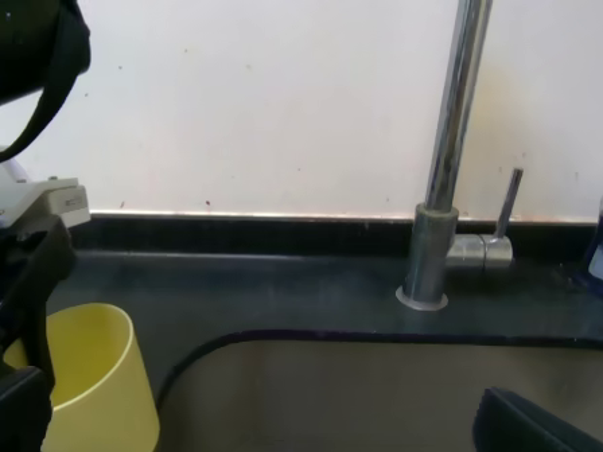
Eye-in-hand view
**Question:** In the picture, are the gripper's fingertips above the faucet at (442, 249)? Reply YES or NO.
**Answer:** NO.

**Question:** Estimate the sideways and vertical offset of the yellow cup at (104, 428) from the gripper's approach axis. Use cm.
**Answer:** It's 8.2 centimeters left and 11.0 centimeters down in the gripper's frame.

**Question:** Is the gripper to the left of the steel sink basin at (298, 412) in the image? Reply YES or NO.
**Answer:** YES

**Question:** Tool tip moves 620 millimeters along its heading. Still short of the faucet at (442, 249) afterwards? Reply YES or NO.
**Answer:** NO

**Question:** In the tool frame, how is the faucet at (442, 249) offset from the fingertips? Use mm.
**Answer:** In the gripper's frame, the offset from the fingertips to the faucet at (442, 249) is 157 millimeters right, 114 millimeters down and 280 millimeters forward.

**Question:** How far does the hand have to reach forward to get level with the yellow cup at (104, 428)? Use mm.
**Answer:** It's 81 millimeters.

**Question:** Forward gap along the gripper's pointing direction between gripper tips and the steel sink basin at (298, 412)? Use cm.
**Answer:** 18.4 centimeters along the approach axis.

